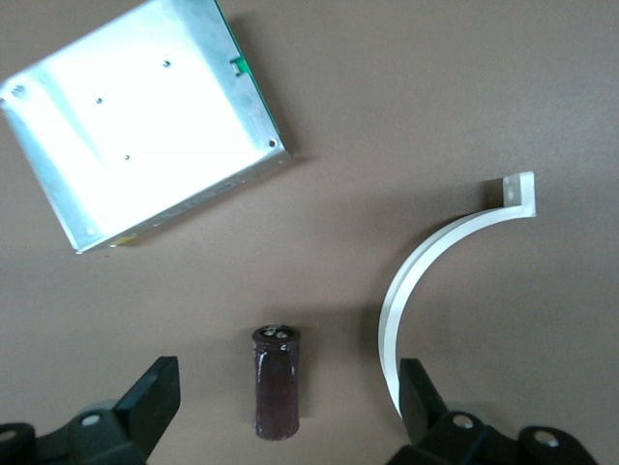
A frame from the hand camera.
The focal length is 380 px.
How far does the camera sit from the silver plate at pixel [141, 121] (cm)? 19.9 centimeters
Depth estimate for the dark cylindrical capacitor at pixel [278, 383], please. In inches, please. 8.8 inches
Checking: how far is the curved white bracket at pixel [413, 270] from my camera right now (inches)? 8.3 inches
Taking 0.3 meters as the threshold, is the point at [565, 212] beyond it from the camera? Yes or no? no
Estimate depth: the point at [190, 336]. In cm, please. 24.8 centimeters
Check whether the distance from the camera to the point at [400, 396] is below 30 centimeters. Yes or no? yes
